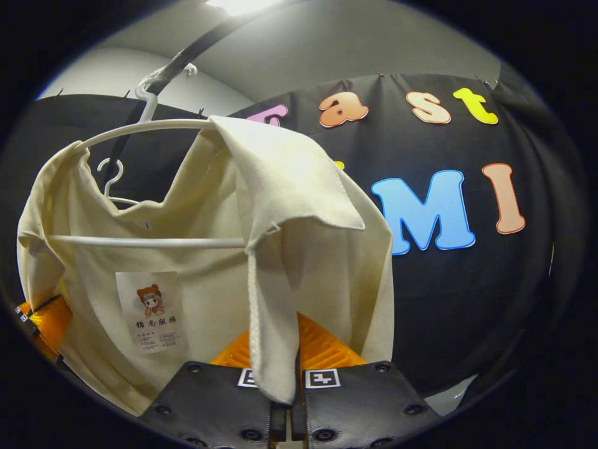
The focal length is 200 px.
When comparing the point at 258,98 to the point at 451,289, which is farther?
the point at 258,98

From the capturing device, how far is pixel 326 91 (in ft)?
2.62

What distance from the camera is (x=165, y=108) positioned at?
839mm

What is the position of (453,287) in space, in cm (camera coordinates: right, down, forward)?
(47.4, 21.0, 44.4)

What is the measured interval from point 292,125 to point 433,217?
74.5 centimetres

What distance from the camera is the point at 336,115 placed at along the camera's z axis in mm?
748

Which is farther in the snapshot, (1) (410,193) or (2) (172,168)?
(2) (172,168)

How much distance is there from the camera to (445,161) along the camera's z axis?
1.699 feet

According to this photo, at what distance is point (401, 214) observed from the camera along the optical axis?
567 millimetres

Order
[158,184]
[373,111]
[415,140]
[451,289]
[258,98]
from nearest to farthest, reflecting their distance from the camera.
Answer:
[451,289] < [415,140] < [373,111] < [158,184] < [258,98]

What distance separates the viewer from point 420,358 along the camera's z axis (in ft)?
1.38

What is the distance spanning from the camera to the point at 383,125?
2.118 ft

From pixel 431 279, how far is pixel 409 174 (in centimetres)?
38.2

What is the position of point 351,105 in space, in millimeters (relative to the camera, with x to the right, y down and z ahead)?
(243, -607, 724)

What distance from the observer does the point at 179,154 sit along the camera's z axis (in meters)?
0.93

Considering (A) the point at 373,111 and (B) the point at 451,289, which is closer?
(B) the point at 451,289

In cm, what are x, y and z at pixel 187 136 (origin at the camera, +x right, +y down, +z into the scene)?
(-68.1, -62.3, 98.2)

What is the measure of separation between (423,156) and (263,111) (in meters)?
0.85

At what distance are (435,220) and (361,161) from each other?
343 millimetres

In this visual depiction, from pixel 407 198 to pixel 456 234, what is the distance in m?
0.21

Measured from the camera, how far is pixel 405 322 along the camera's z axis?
0.48 meters

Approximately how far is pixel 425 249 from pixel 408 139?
444 millimetres

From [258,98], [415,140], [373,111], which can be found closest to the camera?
[415,140]
